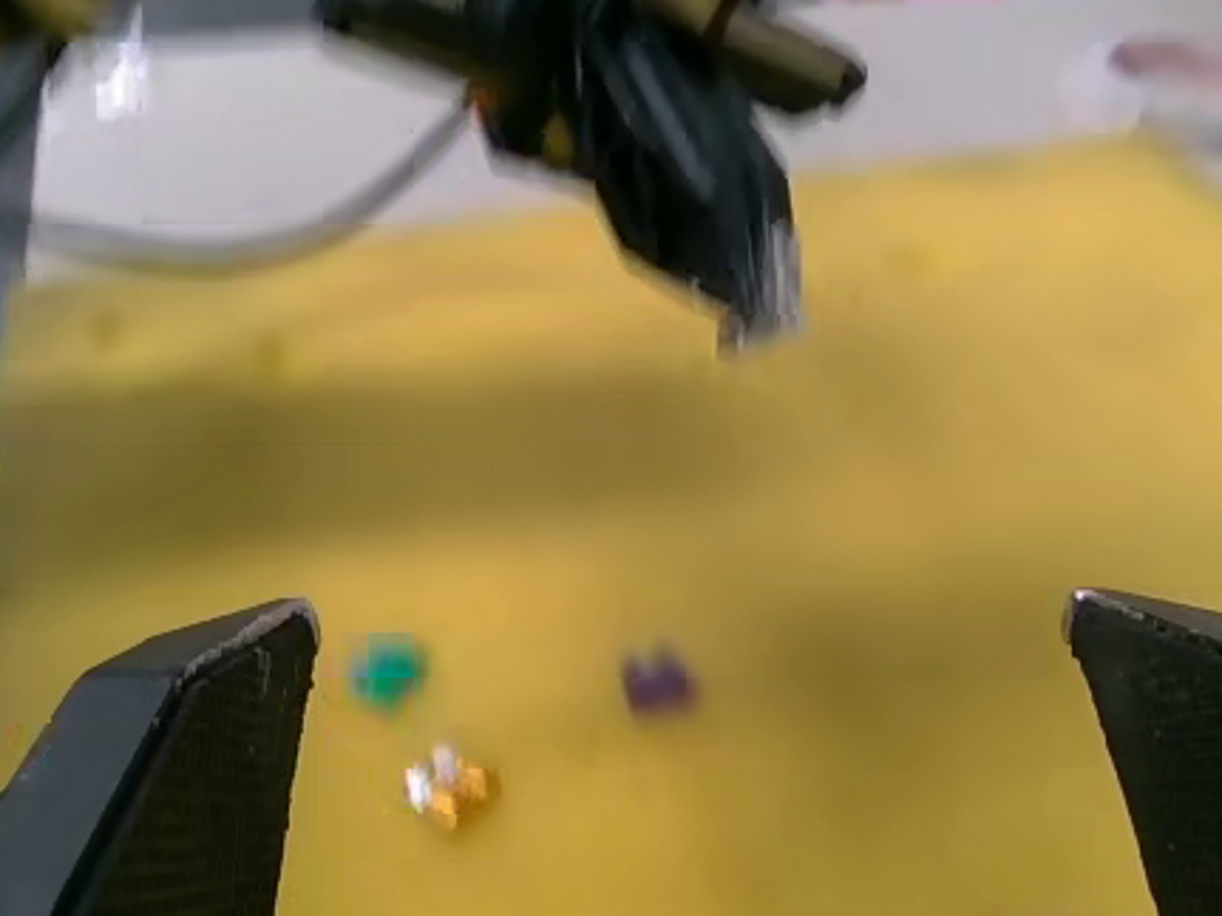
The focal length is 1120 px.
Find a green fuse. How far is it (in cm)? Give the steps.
Location: (389, 670)
Edge pixels: (352, 673), (423, 673)
Size in the image = 423 − 352 = 71 px
Physical size ≈ 1.9 cm
Depth = focal length × physical size / size in the image = 1120 × 1.9 / 71 = 30.0 cm
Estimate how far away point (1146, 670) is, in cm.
9.2
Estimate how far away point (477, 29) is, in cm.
23.0
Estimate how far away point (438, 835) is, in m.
0.27
